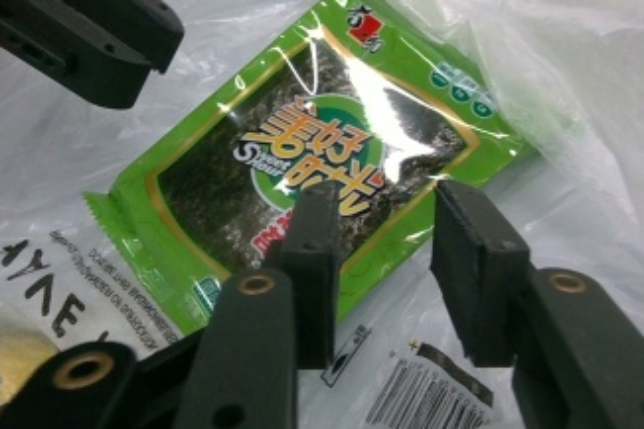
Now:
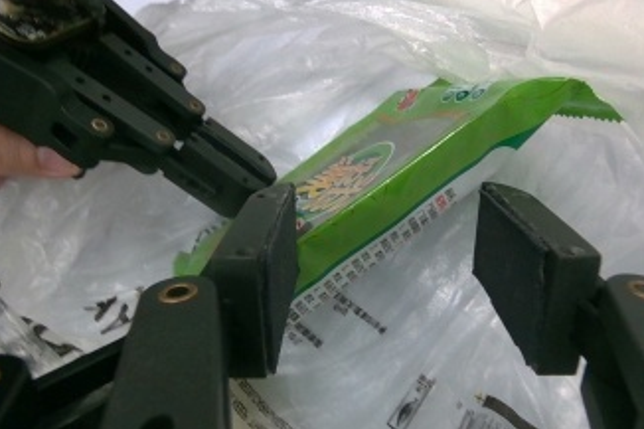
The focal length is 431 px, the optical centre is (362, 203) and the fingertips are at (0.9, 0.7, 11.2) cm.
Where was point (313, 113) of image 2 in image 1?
[262, 41]
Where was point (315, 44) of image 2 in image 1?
out of view
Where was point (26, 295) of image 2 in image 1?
out of view
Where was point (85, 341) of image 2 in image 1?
out of view
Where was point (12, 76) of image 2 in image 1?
out of view
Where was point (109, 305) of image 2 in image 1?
[19, 249]
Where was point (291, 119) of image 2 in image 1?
[237, 48]
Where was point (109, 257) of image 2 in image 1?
[25, 193]
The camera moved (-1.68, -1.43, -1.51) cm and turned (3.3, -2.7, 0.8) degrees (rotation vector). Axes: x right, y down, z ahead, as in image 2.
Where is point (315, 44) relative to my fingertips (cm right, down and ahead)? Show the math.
Match in image 1: out of view, so can't triangulate
Depth ≈ 21.9 cm
Right of the camera = (x - centre x) · depth / focal length = (315 - 362) · 21.9 / 431 = -2.4 cm
Down from the camera = (y - centre y) · depth / focal length = (44 - 203) · 21.9 / 431 = -8.1 cm
From the fingertips = (right, down, depth) - fingertips = (-2.4, -8.1, 21.9) - (0.9, 0.7, 11.2) = (-3.3, -8.8, 10.7) cm
Between the fingers? no
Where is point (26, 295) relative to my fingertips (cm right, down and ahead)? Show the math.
Match in image 1: out of view, so can't triangulate
Depth ≈ 21.2 cm
Right of the camera ≈ -16.7 cm
Down from the camera ≈ 4.6 cm
From the fingertips = (right, down, depth) - fingertips = (-16.7, 4.6, 21.2) - (0.9, 0.7, 11.2) = (-17.6, 3.9, 10.0) cm
Between the fingers? no
